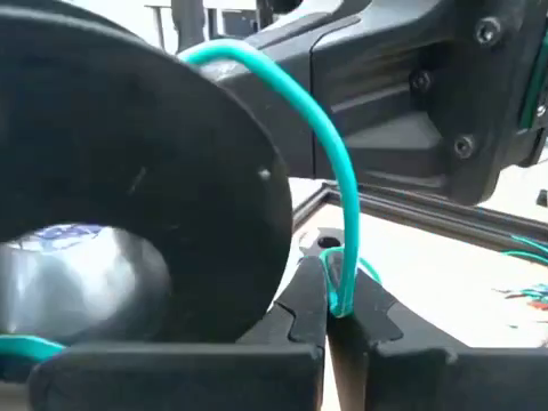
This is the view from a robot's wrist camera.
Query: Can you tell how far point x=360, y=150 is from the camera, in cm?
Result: 8.9 cm
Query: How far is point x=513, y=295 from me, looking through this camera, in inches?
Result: 14.3 in
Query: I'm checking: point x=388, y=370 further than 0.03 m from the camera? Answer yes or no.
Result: Yes
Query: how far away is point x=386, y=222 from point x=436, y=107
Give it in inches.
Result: 16.4 in
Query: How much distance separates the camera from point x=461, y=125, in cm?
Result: 9.1 cm
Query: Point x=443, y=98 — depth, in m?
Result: 0.091 m
